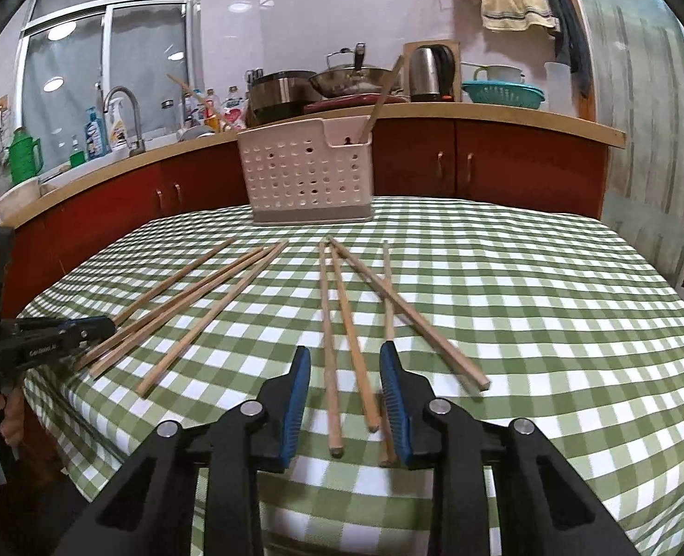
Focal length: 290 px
Give the 3D distance separating the surface at (354, 295) and the surface at (235, 313). In millimetres, please. Return JSON.
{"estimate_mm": 96}

From the camera's point of view, is the surface at (354, 295) more than 330 mm away? Return JSON.
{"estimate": false}

Which is closest to the camera between the surface at (160, 145) and the surface at (472, 174)? Return JSON.
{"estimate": "surface at (472, 174)"}

What's the range from the camera to the surface at (533, 98)? In millimetres, please. Return JSON.
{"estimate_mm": 592}

the depth at the surface at (174, 388)? In millimetres, please. Return JSON.
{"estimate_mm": 148}

Work out how far the surface at (235, 313) is from the camera's viewpoint. In millimetres, please. Return JSON.
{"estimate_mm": 215}

